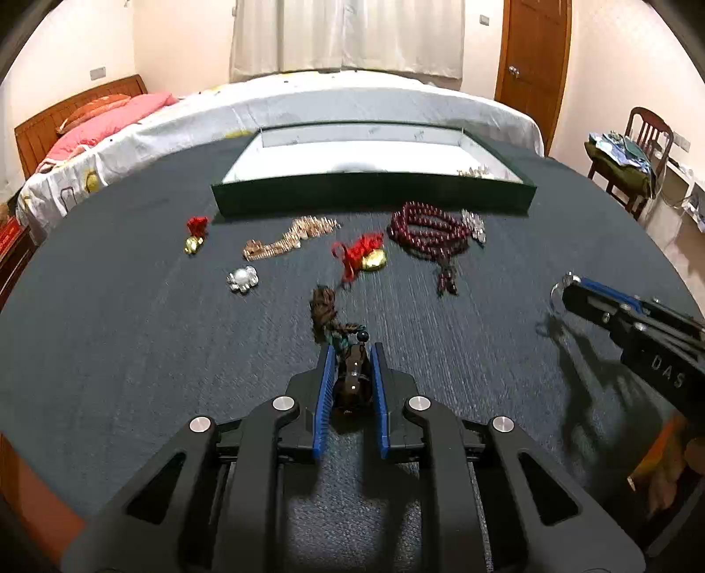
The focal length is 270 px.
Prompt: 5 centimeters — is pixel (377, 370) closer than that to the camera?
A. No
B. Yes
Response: A

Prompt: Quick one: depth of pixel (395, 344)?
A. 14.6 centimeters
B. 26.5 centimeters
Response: A

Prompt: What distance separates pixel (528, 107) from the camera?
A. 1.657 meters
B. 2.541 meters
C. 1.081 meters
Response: A

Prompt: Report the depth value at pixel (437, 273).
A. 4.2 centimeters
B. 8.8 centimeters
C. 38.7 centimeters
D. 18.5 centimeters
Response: D

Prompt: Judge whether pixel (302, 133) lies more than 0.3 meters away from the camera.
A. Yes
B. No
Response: A

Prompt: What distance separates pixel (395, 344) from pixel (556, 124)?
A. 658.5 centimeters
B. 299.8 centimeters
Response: B

